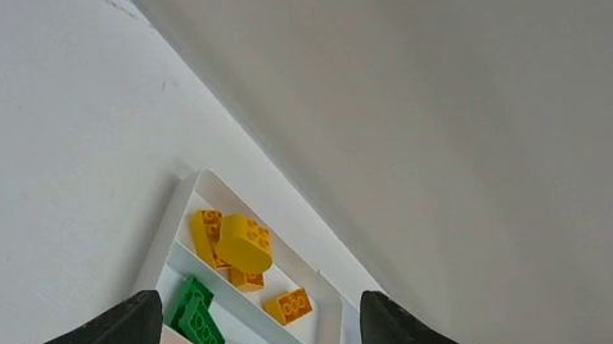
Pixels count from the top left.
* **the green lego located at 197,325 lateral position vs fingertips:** 7.3 cm to the left
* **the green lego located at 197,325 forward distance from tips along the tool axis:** 14.5 cm
